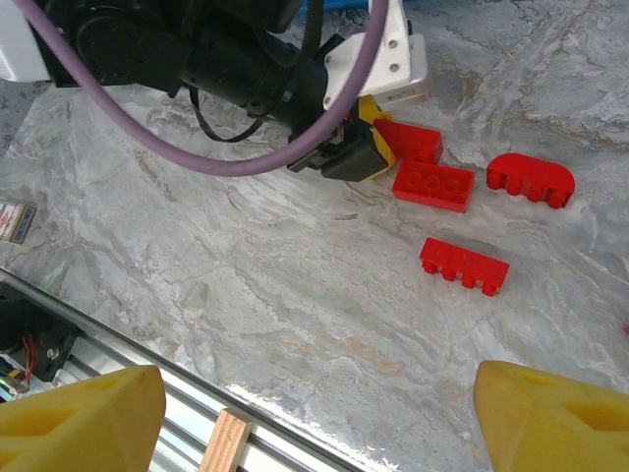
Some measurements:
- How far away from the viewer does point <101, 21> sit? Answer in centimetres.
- 18.8 centimetres.
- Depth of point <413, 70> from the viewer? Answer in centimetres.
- 25.0 centimetres.
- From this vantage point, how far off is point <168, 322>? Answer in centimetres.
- 41.8 centimetres.
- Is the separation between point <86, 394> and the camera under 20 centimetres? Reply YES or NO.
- YES.
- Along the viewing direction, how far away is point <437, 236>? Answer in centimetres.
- 33.7 centimetres.
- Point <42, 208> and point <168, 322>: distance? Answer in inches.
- 12.5 inches.
